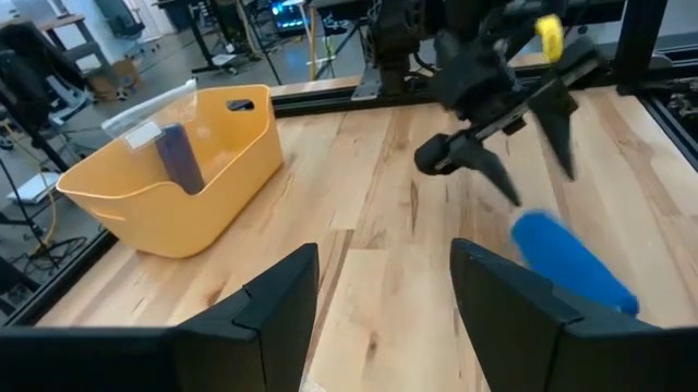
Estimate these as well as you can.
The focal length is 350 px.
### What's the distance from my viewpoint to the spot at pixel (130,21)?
422.5 centimeters

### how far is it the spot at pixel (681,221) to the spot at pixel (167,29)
543.6 centimeters

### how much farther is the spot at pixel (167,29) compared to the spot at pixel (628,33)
400.7 centimeters

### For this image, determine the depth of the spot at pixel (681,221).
33.3 centimeters

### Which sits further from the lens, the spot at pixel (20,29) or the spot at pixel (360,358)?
the spot at pixel (20,29)

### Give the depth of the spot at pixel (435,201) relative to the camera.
43.1 centimeters

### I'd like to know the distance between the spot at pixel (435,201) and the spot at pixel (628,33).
38.9 centimeters

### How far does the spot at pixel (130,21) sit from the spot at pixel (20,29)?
202.7 centimeters

